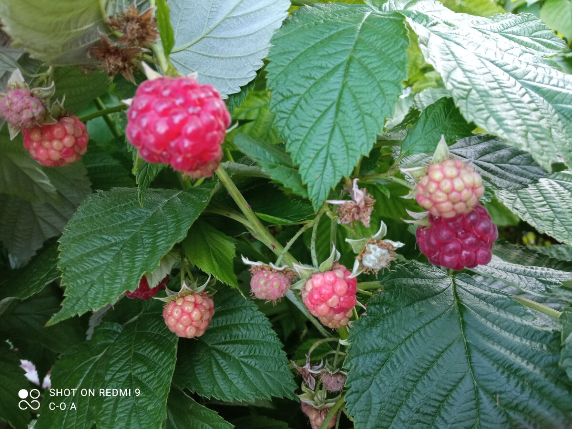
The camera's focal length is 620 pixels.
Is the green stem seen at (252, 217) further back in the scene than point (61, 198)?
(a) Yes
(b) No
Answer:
b
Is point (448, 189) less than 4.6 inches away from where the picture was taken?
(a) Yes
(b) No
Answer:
b
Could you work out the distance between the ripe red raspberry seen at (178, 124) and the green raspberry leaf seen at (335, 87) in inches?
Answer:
2 inches
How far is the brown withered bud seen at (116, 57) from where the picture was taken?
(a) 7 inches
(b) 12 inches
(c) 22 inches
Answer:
a
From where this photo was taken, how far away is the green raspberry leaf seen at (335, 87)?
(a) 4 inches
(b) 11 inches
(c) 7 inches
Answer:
c
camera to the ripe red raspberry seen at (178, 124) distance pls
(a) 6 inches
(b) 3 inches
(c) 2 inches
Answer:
a
